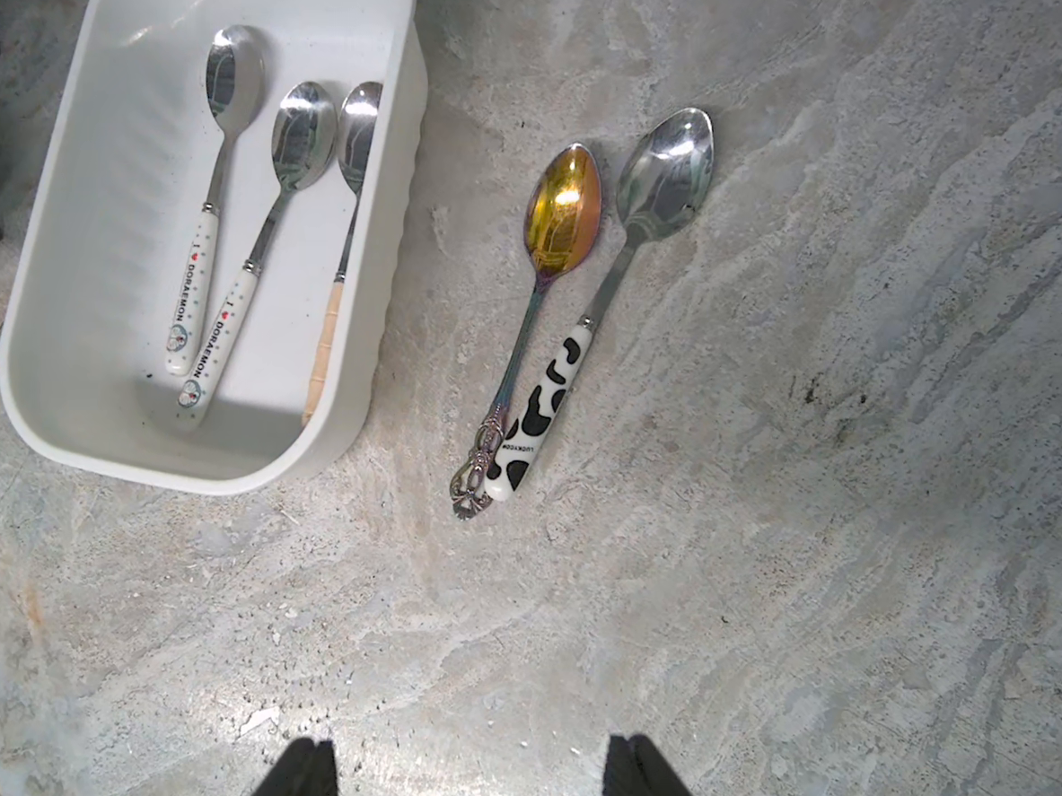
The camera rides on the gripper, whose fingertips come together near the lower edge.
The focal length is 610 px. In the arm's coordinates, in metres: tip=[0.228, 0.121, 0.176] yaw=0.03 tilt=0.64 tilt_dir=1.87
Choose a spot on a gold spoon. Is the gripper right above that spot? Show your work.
Gold spoon: at (565, 205)
Going straight down, the gripper lands at: (529, 615)
Error right in the image ≈ 0.018 m
Error up in the image ≈ 0.166 m
Image right, in the arm's axes = (cos(yaw), sin(yaw)) = (cos(0.03), sin(0.03)) = (1.000, 0.030)
Image up, in the arm's axes = (-sin(yaw), cos(yaw)) = (-0.030, 1.000)
Move = error right × image right + error up × image up = 0.018 × (1.000, 0.030) + 0.166 × (-0.030, 1.000) = (0.013, 0.167) m
Goal = tip + move = (0.228, 0.121) + (0.013, 0.167) = (0.241, 0.288) m
Length of the move = √(0.013² + 0.167²) = 0.168 m
Lined up (within 0.02 m)? 0.168 ≥ 0.02, so no
